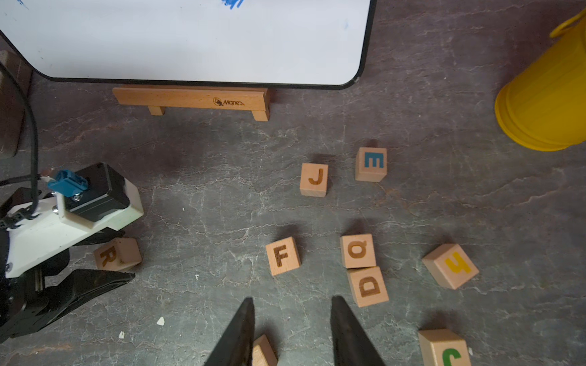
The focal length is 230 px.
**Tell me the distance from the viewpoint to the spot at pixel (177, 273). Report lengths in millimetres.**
Estimated at 267 millimetres.

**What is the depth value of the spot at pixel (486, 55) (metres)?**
It's 0.296 metres away.

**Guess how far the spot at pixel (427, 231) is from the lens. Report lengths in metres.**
I'd say 0.252 metres.

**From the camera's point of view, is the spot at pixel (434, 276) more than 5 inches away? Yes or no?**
Yes

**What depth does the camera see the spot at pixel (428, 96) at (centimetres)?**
29.1 centimetres, roughly.

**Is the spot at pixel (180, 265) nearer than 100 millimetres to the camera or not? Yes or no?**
No

